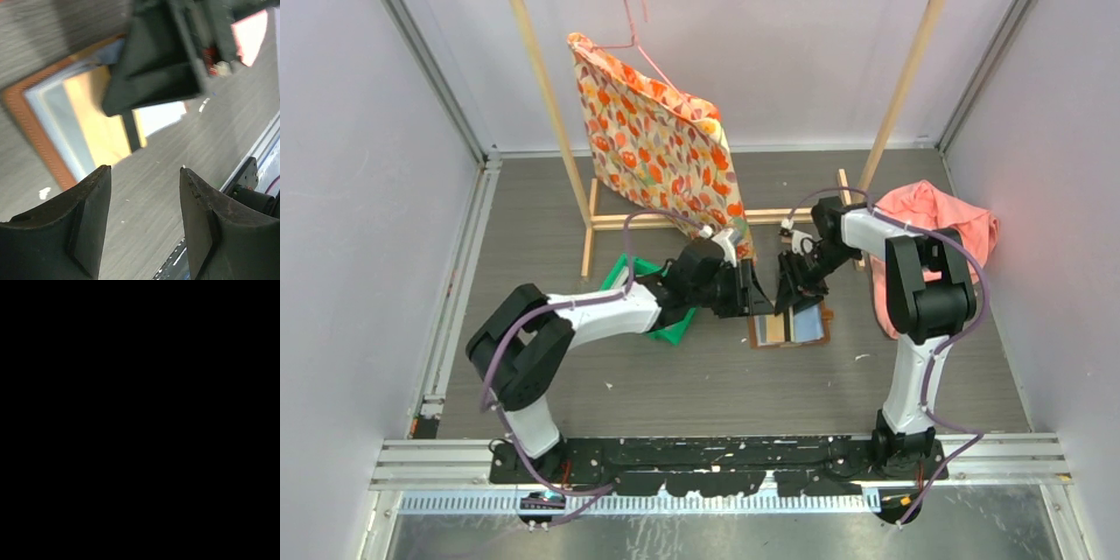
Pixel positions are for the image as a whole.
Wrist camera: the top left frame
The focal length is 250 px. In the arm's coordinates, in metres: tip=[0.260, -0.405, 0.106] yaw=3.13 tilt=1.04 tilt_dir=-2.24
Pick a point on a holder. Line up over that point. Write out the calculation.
Holder: at (47, 116)
Where the gripper would land: (79, 156)
Offset right in the image ≈ -0.024 m
Offset up in the image ≈ 0.031 m
Image right, in the arm's axes = (cos(yaw), sin(yaw)) = (cos(3.13), sin(3.13)) = (-1.000, 0.012)
Image up, in the arm's axes = (-sin(yaw), cos(yaw)) = (-0.012, -1.000)
Move = offset right × image right + offset up × image up = -0.024 × (-1.000, 0.012) + 0.031 × (-0.012, -1.000) = (0.024, -0.031) m
Goal = tip + move = (0.260, -0.405) + (0.024, -0.031) = (0.284, -0.436) m
Distance to move = √(0.024² + (-0.031)²) = 0.039 m
Lined up already (within 0.02 m)? 0.039 ≥ 0.02, so no
